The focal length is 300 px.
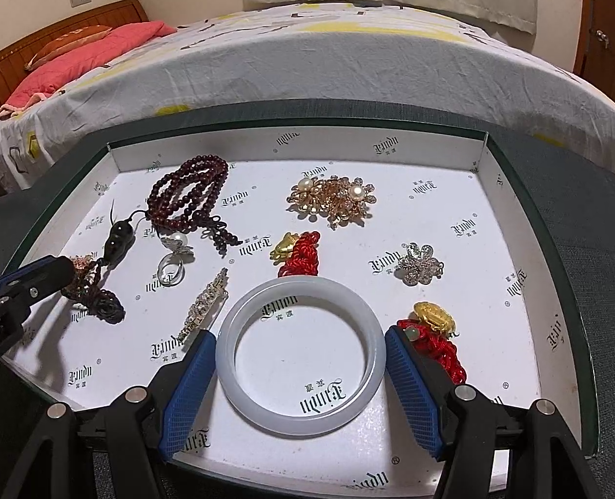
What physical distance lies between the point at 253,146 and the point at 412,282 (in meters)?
0.151

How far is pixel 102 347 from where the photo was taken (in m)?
0.126

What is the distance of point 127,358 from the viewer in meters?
0.122

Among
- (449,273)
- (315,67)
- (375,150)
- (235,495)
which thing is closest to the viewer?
(235,495)

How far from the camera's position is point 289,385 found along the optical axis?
112mm

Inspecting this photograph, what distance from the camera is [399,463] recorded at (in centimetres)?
8.6

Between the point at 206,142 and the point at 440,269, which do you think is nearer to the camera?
the point at 440,269

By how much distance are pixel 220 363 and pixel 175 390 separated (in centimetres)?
3.5

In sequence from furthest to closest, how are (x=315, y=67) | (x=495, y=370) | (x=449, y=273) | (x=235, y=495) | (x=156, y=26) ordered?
(x=156, y=26) > (x=315, y=67) > (x=449, y=273) > (x=495, y=370) > (x=235, y=495)

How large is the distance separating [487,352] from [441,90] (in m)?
0.325

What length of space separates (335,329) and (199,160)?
16.7cm

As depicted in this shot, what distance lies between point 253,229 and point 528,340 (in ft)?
0.531

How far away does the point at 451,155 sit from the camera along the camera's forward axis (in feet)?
0.630

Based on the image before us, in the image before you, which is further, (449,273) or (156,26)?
(156,26)

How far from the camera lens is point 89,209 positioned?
20.9cm

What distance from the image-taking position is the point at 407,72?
1.012 ft

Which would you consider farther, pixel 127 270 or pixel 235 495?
pixel 127 270

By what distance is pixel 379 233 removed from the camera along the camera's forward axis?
163 millimetres

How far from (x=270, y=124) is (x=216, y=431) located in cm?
19.4

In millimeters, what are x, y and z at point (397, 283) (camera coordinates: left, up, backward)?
(-44, -16, -141)

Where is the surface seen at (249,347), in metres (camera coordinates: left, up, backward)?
(0.026, -0.043, -0.125)

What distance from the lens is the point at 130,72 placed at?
0.398m

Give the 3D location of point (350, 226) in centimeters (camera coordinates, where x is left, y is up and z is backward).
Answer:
(-2.4, 1.3, -16.8)
